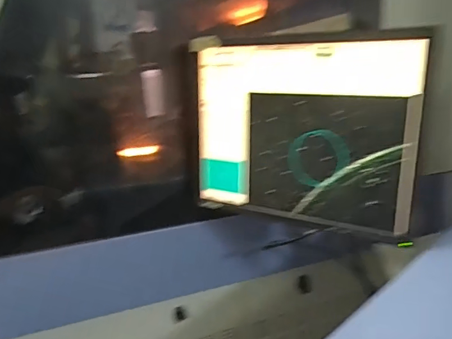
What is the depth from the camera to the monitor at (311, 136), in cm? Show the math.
Edge pixels: (197, 136), (419, 136)
Physical size across the view ≈ 35.6 cm
Size in the image = 419 - 197 = 222 px
Focal length ≈ 430 px
Depth = focal length * physical size / size in the image = 430 * 35.6 / 222 = 69.0 cm
